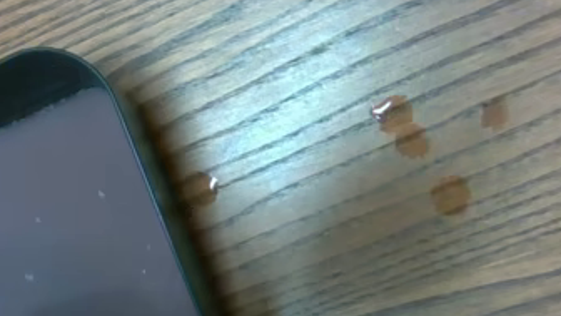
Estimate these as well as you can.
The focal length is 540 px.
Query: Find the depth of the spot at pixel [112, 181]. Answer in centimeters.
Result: 20.1 cm
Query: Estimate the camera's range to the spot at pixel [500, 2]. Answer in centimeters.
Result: 18.9 cm
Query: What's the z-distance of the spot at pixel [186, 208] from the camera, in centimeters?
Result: 20.2 cm
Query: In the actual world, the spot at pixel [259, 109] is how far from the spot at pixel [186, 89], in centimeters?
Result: 2.8 cm
